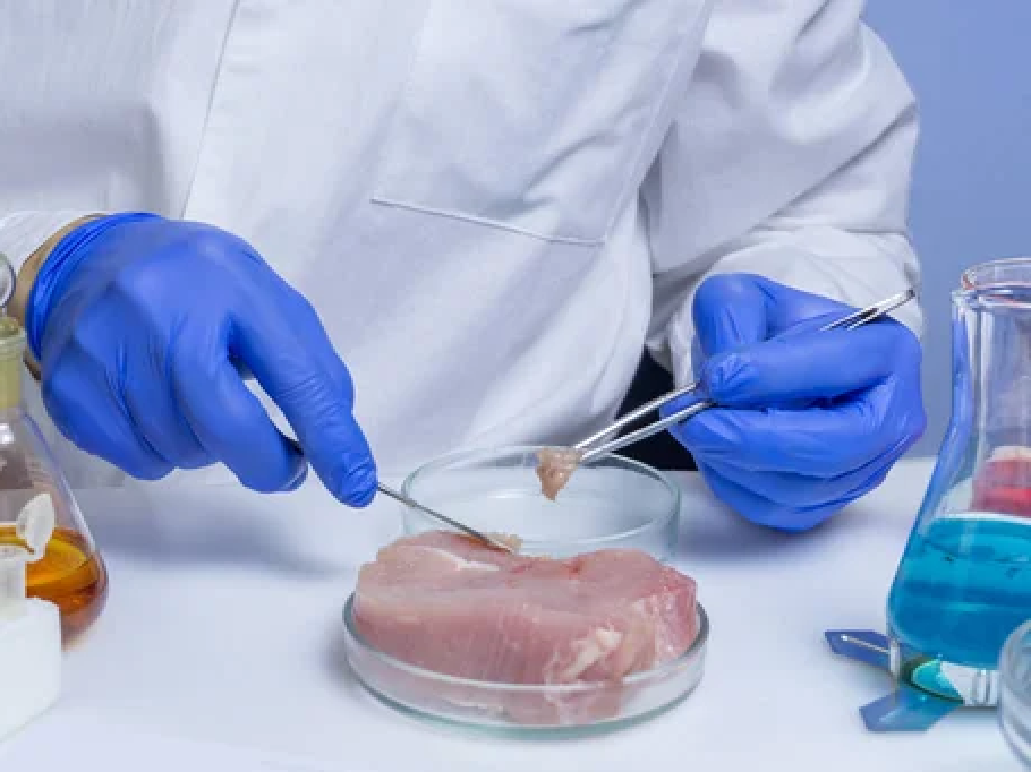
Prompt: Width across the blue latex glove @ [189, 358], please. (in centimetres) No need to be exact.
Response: 8 centimetres.

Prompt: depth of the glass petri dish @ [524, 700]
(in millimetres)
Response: 675 millimetres.

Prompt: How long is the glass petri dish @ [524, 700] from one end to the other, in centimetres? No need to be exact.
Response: 10 centimetres.

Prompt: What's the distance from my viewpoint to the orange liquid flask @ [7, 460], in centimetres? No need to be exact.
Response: 72 centimetres.

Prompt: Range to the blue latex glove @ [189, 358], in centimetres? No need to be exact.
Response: 76 centimetres.

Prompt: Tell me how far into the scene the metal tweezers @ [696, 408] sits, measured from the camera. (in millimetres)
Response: 801 millimetres.

